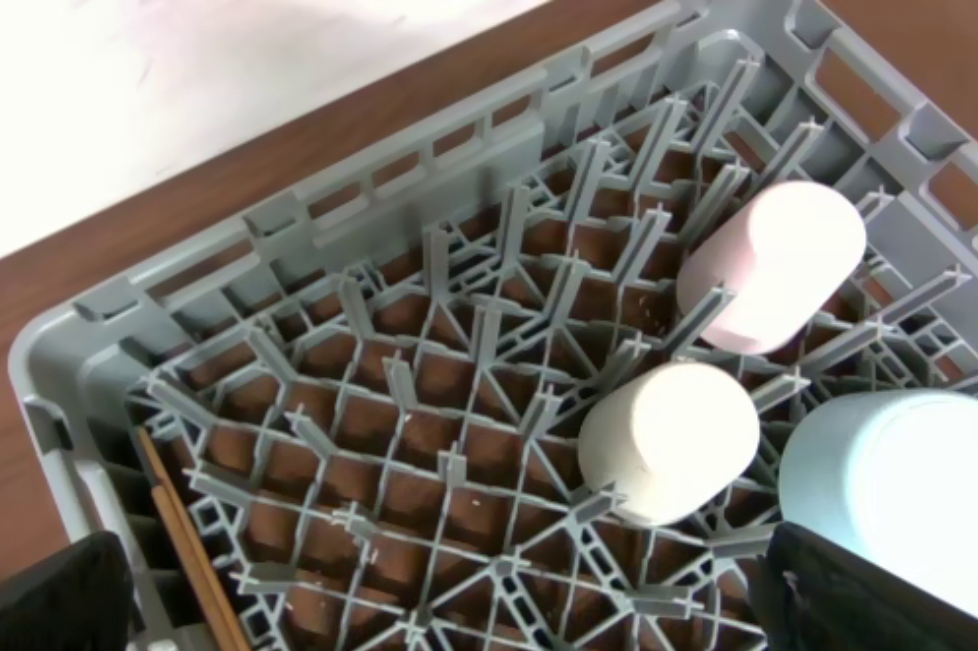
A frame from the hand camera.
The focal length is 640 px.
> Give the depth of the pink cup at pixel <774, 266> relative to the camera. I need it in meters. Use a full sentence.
Relative to the camera, the pink cup at pixel <774, 266> sits at a depth of 0.310 m.
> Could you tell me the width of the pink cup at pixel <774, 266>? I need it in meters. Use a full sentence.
Width-wise, the pink cup at pixel <774, 266> comes in at 0.065 m.
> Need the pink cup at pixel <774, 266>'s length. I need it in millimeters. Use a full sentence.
From one end to the other, the pink cup at pixel <774, 266> is roughly 102 mm.
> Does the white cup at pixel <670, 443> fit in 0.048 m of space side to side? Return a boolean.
false
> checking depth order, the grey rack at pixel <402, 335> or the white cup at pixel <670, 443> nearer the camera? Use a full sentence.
Of the two, the grey rack at pixel <402, 335> and the white cup at pixel <670, 443>, the one nearest the camera is the white cup.
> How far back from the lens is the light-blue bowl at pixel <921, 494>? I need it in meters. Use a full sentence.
The camera is separated from the light-blue bowl at pixel <921, 494> by 0.273 m.
